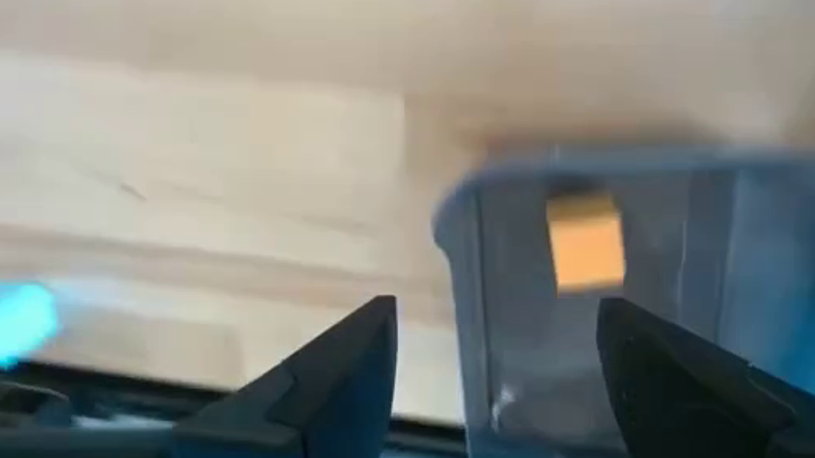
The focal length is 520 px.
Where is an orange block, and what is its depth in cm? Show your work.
Location: (587, 244)
Edge pixels: (549, 247), (623, 239)
Apparent span = sqrt((623 - 549)^2 + (247 - 239)^2) = 74 px
True span: about 3.2 cm
Depth = focal length * true span / apparent span = 520 * 3.2 / 74 = 22.5 cm
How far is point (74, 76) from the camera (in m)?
0.26
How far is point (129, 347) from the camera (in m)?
0.33
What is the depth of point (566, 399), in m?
0.30
